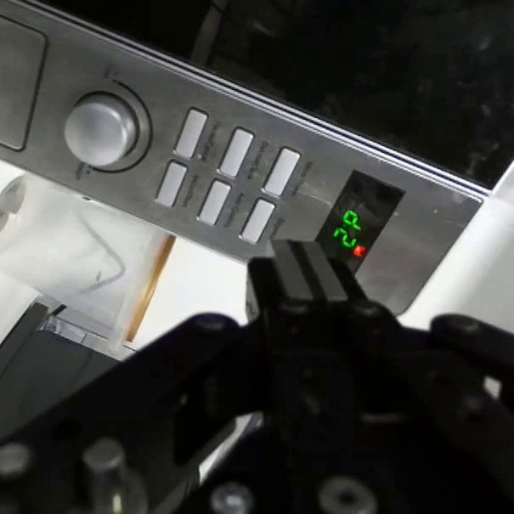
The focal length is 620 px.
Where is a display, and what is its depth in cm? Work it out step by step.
Location: (369, 208)
Opposite edges: (333, 205), (380, 234)
Size in the image = sqrt((380 - 333)**2 + (234 - 205)**2) = 55 px
Real size ~ 2.4 cm
Distance from the camera = focal length * real size / size in the image = 620 * 2.4 / 55 = 27.1 cm
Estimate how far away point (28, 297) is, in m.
0.677
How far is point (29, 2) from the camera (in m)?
0.261
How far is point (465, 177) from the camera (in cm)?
25.2
